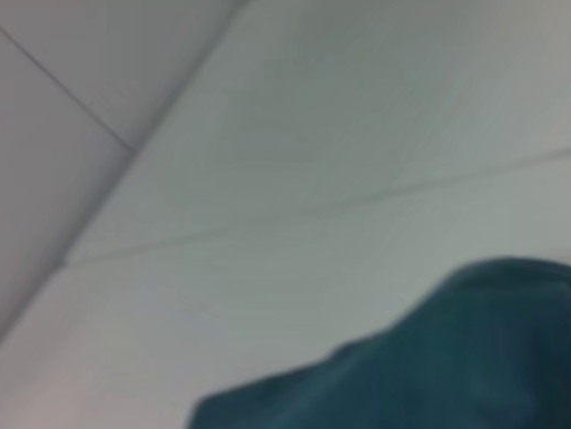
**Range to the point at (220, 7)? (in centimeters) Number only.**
119.3

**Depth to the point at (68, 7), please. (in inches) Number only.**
39.7

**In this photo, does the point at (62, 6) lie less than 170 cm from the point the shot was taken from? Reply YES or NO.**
YES

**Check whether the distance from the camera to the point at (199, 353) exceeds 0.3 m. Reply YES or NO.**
YES

